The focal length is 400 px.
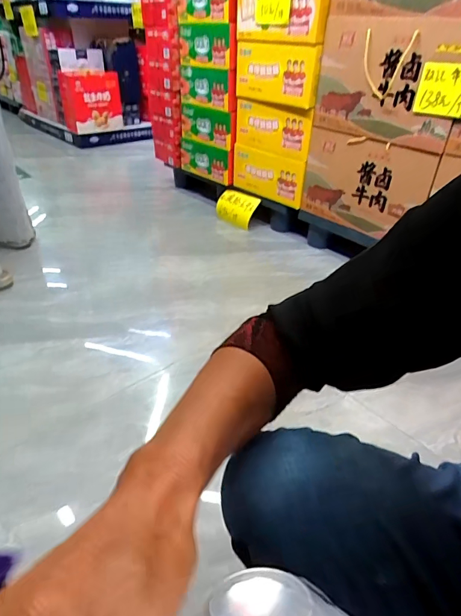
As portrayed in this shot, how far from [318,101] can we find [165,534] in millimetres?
1320

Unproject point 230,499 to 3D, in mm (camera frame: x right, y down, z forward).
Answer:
(0, 145, 299)

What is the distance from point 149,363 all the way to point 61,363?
8.04 inches

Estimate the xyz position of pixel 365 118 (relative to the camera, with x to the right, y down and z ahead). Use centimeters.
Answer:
(38.2, -53.5, 111.8)

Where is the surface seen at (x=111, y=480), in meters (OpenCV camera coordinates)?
(-0.209, 0.302, 0.692)

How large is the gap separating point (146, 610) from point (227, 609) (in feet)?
0.19

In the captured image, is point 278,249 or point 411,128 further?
point 278,249

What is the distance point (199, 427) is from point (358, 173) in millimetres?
1148

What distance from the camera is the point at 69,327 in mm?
1033

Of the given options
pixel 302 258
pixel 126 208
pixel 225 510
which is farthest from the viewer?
pixel 126 208

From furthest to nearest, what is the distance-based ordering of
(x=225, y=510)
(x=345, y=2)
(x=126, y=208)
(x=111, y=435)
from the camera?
(x=126, y=208)
(x=345, y=2)
(x=111, y=435)
(x=225, y=510)

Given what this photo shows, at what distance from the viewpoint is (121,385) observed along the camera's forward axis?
2.846ft

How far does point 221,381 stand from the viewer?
0.29 metres

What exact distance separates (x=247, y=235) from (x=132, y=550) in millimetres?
1431

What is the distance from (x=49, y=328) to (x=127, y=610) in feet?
3.25

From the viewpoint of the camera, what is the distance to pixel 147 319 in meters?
1.07

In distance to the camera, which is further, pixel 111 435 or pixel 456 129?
pixel 456 129

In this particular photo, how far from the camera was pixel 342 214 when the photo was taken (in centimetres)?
128.0

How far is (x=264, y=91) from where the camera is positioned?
1.34m

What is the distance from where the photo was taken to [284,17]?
1.18 metres

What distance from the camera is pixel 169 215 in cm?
166.3

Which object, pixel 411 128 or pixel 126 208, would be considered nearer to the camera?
pixel 411 128

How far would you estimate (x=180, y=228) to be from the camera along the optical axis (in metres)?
1.55
